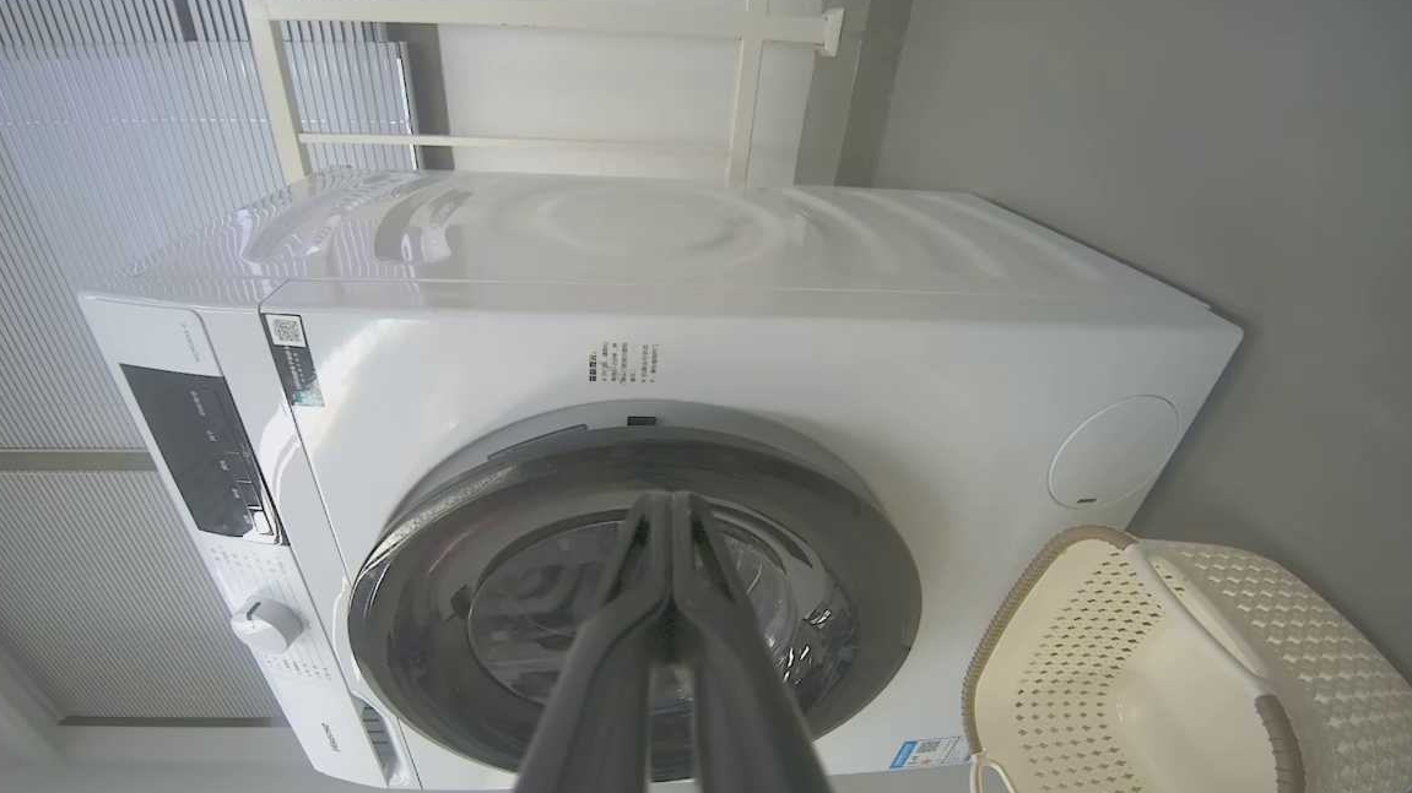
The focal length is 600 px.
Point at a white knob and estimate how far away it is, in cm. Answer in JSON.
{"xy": [264, 625], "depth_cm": 52.2}
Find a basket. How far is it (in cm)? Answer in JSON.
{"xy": [1316, 695], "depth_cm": 31.4}
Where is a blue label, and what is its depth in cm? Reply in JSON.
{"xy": [931, 750], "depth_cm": 71.7}
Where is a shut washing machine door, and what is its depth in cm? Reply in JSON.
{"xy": [445, 609], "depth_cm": 51.5}
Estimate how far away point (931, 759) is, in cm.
72.6
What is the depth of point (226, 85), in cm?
115.9
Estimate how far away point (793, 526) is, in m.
0.453
